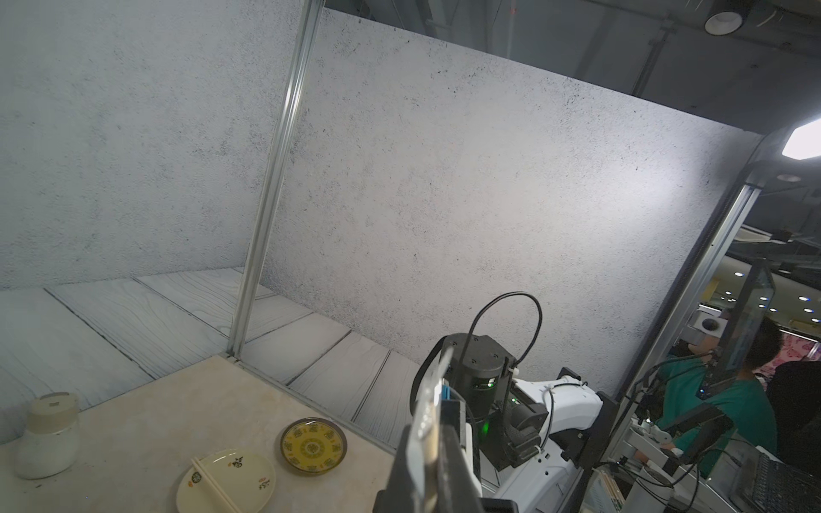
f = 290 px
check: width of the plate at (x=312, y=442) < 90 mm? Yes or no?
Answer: No.
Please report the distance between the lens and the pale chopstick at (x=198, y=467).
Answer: 530 mm.
